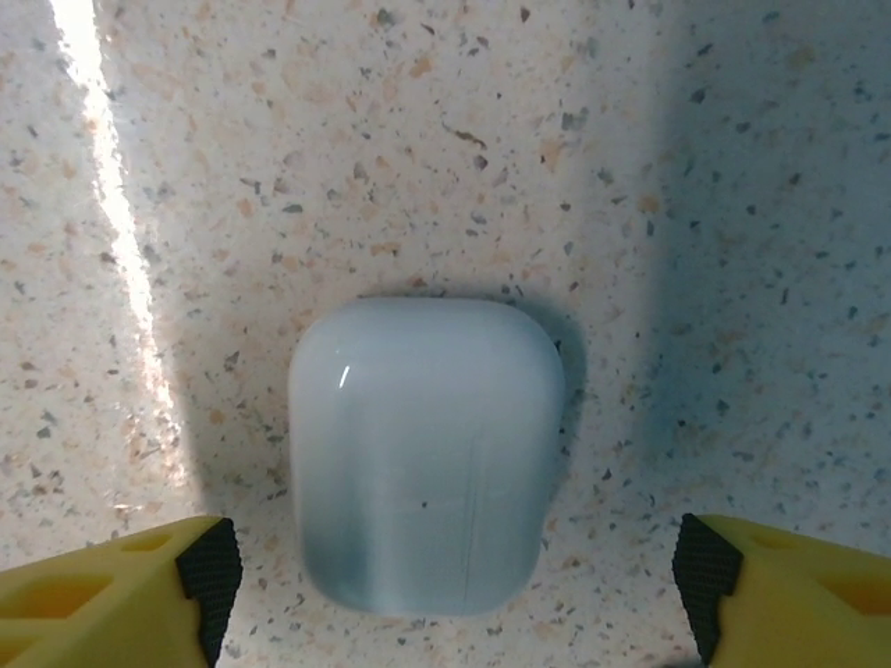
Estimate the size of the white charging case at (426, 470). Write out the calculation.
Physical size ≈ 5.6 cm
Opposite edges: (426, 299), (426, 614)
Size in the image = 614 - 299 = 315 px
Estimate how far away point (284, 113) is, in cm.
8.3
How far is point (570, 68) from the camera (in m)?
0.08
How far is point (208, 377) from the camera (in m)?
0.10
